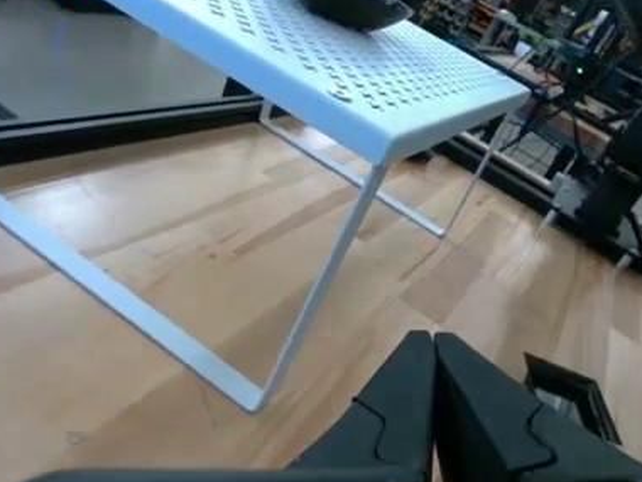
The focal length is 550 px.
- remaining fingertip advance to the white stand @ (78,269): 17.2 cm
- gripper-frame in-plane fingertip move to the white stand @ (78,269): 17.4 cm to the left / 4.3 cm down
